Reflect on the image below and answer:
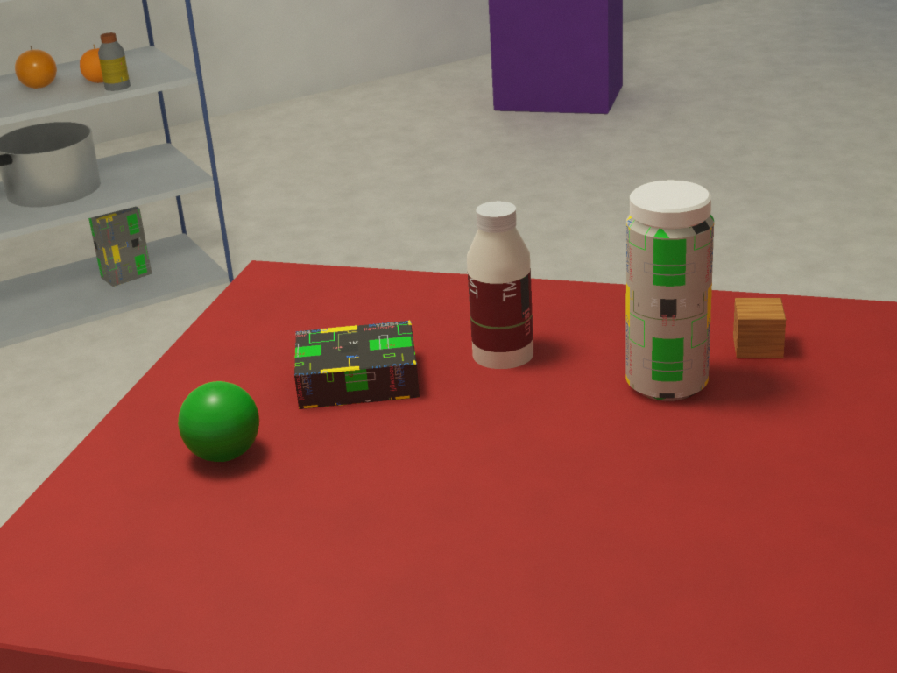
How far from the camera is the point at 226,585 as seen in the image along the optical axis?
0.805 metres

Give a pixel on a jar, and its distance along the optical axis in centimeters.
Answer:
[668,289], 91.4 centimeters

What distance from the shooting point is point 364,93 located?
4003 millimetres

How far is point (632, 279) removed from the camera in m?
0.930

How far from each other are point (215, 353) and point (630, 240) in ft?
1.193

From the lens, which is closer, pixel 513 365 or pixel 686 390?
pixel 686 390

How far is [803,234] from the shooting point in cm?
289.8

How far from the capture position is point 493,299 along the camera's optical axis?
0.992 metres

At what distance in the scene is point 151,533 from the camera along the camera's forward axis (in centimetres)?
85.9

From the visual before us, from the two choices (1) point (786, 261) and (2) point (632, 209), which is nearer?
(2) point (632, 209)

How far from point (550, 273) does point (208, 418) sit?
6.412ft

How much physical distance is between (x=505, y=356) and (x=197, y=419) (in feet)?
0.823

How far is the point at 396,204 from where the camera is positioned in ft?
10.496

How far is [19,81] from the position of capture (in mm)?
2691

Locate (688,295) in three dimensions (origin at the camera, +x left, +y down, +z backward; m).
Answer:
(-0.168, -0.029, -0.917)

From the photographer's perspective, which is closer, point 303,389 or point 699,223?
point 699,223

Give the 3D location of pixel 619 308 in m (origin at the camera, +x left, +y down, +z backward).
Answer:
(-0.144, -0.023, -1.098)

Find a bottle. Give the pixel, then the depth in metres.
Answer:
[499, 289], 0.988 metres

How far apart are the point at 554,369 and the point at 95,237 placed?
2018 millimetres
